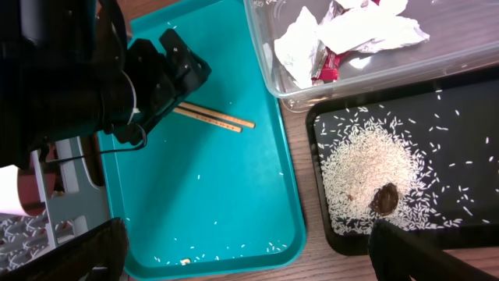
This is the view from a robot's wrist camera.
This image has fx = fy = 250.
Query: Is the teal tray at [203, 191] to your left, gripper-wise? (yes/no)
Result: yes
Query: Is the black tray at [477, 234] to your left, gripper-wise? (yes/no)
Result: no
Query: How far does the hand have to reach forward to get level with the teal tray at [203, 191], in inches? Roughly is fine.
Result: about 10 in
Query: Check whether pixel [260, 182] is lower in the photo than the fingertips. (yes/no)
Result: no
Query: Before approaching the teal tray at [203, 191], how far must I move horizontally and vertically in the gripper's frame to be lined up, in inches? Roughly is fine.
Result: 3 in to the left and 6 in down
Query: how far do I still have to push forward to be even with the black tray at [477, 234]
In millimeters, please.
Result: about 151 mm
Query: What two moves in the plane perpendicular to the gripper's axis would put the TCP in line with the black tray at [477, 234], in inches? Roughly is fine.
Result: 11 in to the right and 6 in down
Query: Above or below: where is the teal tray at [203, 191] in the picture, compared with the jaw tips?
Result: above
